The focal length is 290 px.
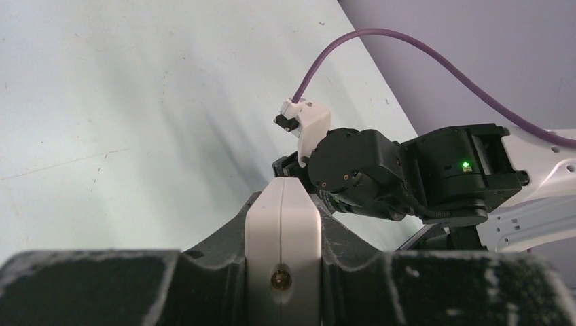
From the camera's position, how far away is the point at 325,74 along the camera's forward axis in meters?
0.69

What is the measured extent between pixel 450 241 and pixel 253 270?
0.61m

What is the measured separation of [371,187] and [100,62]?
1.304 ft

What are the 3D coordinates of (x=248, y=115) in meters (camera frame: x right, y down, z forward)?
(-0.073, -0.082, 0.505)

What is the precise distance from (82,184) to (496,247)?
1.917 feet

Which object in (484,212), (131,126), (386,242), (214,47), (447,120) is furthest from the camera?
(447,120)

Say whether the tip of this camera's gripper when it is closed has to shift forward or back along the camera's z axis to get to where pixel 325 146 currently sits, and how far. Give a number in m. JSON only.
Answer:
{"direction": "forward", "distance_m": 0.117}

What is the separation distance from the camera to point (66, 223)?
30.6 centimetres

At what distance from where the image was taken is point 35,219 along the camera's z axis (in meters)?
0.29

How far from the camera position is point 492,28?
68.3cm

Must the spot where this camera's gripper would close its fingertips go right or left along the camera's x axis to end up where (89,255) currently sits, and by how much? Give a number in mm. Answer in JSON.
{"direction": "left", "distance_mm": 22}

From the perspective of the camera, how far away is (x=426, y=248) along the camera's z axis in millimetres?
580

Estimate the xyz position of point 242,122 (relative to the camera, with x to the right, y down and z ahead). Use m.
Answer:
(-0.081, -0.069, 0.492)

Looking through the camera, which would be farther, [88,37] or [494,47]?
[494,47]

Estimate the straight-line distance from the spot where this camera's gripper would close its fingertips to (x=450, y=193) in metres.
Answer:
0.17

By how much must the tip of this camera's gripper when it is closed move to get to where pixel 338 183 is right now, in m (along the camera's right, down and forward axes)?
(0.042, -0.003, 0.095)

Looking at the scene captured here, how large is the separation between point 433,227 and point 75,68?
70.6 centimetres

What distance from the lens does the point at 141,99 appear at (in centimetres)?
41.0

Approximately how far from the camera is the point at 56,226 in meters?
0.30

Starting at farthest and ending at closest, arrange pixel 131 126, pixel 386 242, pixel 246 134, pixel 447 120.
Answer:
pixel 447 120
pixel 386 242
pixel 246 134
pixel 131 126

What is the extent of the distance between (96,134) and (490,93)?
82.7 centimetres

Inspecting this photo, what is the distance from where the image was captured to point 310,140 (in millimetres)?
345

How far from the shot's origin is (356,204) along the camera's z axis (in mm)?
271

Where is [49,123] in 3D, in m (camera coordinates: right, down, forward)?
(-0.279, -0.046, 0.336)

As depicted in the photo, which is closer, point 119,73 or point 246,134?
point 119,73

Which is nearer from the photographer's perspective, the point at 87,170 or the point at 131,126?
the point at 87,170

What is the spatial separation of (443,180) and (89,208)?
0.36 metres
